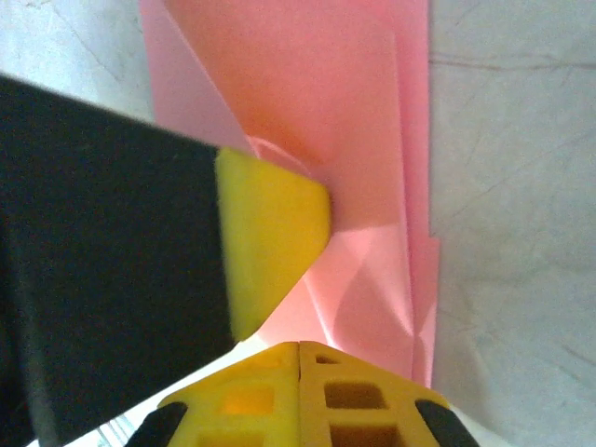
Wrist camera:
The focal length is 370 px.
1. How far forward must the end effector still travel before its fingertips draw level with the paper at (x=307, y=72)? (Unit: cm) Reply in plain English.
About 2.7 centimetres along the axis.
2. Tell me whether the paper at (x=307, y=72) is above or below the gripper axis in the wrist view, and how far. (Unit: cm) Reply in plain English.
Offset is 6.7 centimetres up.
